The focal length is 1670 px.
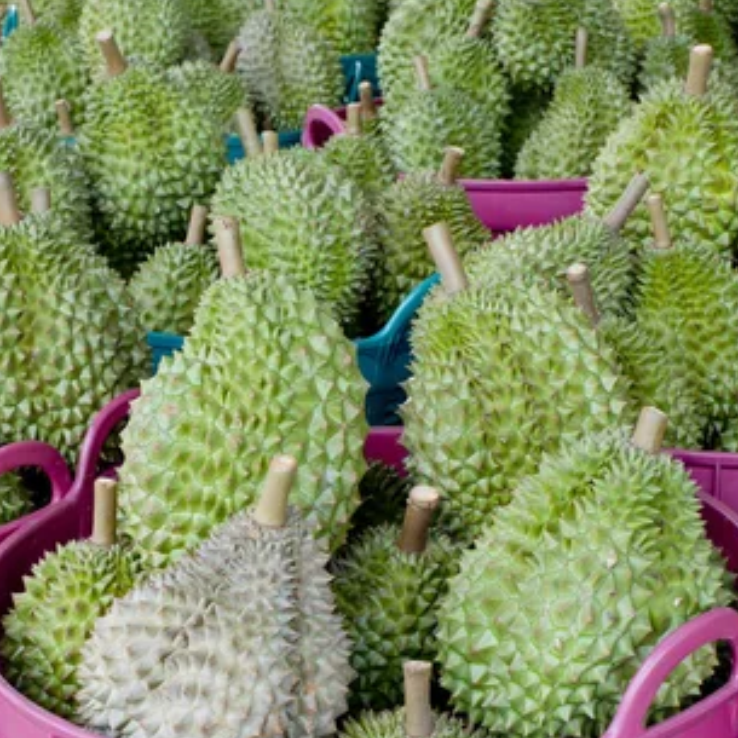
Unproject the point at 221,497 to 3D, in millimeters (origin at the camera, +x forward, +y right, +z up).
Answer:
(2228, -197, -171)

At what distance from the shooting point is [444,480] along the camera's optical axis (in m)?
2.39

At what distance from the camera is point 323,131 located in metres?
4.19

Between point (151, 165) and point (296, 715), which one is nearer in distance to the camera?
point (296, 715)

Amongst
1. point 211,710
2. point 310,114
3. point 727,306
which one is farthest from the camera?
point 310,114

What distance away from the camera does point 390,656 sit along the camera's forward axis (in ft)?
7.36

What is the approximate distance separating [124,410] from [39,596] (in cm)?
50

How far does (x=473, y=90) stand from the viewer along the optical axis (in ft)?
12.9

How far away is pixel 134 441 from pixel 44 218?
2.36ft

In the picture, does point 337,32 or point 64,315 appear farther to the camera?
point 337,32

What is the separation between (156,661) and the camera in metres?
2.01

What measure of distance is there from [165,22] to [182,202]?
0.87m

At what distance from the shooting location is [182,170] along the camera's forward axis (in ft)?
11.4

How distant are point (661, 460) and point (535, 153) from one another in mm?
1779

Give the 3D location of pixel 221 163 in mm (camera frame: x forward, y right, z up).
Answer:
(3535, -306, 426)

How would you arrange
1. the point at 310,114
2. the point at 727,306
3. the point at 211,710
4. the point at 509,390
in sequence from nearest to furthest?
the point at 211,710 → the point at 509,390 → the point at 727,306 → the point at 310,114

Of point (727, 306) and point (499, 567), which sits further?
point (727, 306)

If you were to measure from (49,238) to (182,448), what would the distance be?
70 centimetres

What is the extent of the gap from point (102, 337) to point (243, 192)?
1.76ft

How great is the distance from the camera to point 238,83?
3889 mm

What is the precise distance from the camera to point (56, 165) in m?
3.33

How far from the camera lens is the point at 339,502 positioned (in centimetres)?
229

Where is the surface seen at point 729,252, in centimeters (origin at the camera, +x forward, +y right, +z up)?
(318, 68, 22)
